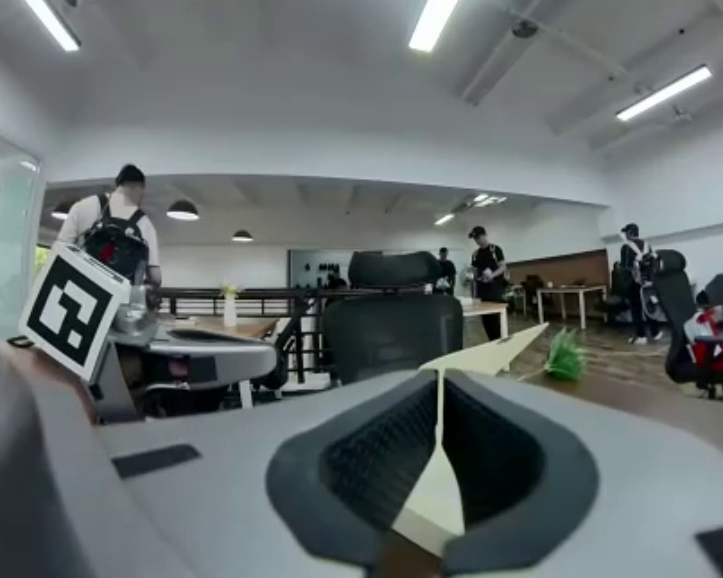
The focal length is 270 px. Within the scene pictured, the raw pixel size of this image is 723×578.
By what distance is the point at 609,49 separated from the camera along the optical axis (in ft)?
4.40

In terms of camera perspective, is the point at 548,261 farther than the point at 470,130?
Yes

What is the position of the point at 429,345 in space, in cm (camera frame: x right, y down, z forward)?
(24.5, 21.5, 99.2)

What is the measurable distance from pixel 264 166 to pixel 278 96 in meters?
0.85

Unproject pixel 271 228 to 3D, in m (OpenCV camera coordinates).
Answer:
(-1.745, -1.098, 5.213)

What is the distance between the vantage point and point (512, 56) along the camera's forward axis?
185.1 centimetres

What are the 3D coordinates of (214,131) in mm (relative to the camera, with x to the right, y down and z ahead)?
(-1670, -1569, 2582)

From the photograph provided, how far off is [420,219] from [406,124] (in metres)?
2.40

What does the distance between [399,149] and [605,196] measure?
353.0 cm

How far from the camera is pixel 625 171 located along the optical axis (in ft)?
8.74

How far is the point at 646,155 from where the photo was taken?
220.8 cm

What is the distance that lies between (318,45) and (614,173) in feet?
15.80

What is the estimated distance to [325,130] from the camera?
2678 mm

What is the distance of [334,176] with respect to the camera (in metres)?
2.72

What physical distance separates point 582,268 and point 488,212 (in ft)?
7.25

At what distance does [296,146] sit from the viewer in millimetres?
2666

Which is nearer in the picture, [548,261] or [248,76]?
[248,76]

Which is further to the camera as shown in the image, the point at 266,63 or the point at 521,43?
the point at 266,63

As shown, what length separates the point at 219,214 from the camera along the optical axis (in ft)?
17.90

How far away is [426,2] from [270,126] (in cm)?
202.9

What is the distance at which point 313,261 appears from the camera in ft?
17.03

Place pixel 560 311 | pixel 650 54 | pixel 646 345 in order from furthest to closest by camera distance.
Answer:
pixel 560 311 > pixel 646 345 > pixel 650 54

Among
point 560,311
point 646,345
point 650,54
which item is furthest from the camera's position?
point 560,311
